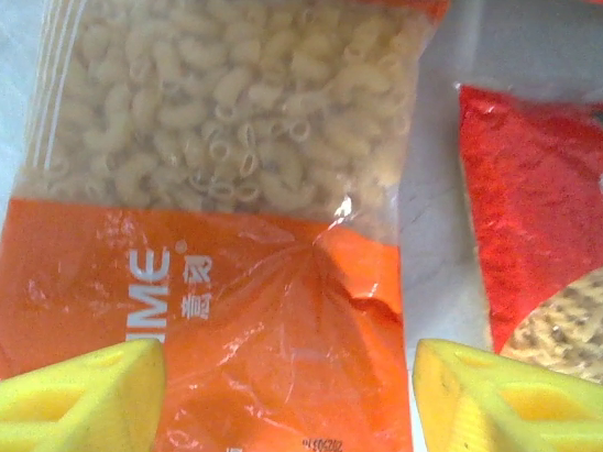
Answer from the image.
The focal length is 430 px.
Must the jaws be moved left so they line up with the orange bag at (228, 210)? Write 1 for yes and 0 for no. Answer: 1
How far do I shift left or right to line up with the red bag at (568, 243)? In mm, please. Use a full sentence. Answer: To line the gripper up with the red bag at (568, 243), it needs to move 120 millimetres right.
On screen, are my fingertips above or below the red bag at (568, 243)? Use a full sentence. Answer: In the photo, the fingertips are below the red bag at (568, 243).
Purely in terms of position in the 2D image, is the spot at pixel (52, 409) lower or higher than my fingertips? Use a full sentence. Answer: In the 2D image, the spot at pixel (52, 409) appears lower than the fingertips.
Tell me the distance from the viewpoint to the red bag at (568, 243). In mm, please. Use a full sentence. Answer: The estimated depth of the red bag at (568, 243) from the camera is 183 millimetres.
